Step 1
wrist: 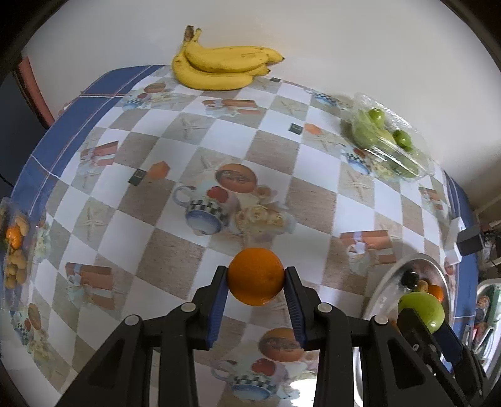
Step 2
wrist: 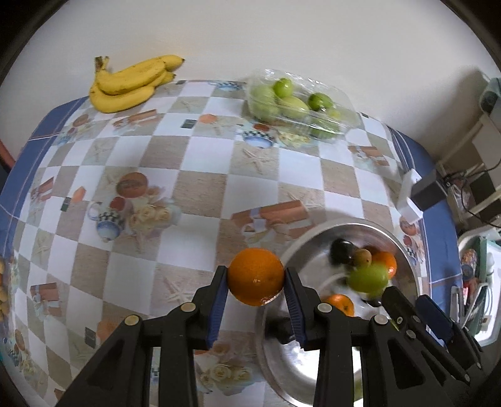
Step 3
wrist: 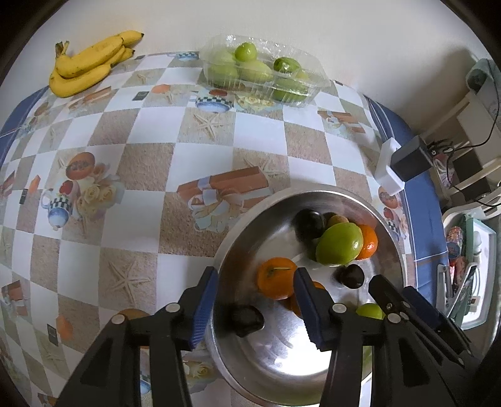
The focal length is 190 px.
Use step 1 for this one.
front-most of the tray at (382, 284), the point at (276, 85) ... the tray at (382, 284)
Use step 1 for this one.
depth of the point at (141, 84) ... 30.4cm
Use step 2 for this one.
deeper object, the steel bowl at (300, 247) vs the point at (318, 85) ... the point at (318, 85)
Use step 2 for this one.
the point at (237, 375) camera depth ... 15.8cm
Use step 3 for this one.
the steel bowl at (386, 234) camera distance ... 19.5cm
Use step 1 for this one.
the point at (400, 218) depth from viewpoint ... 24.8cm
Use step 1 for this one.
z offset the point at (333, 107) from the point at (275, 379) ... 17.0cm
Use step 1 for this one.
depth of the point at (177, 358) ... 4.5cm
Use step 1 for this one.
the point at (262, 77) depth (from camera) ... 34.0cm
